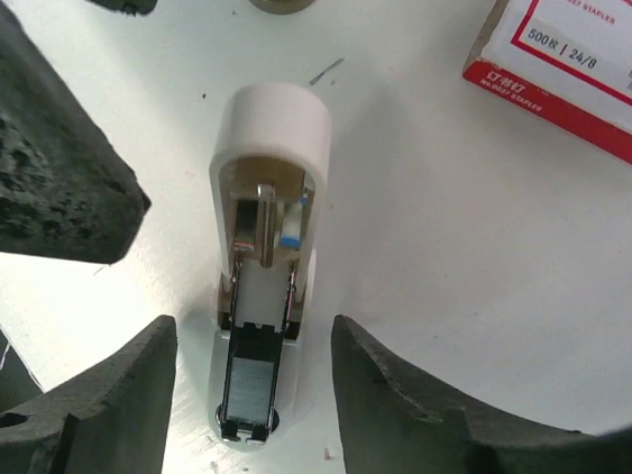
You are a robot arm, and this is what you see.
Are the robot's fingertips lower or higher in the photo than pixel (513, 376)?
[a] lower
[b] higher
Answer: b
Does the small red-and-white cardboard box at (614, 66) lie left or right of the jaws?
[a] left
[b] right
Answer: b
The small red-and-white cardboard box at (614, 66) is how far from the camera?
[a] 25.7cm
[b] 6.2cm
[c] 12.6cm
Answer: c
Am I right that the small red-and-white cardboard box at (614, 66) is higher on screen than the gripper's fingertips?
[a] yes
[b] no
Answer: a
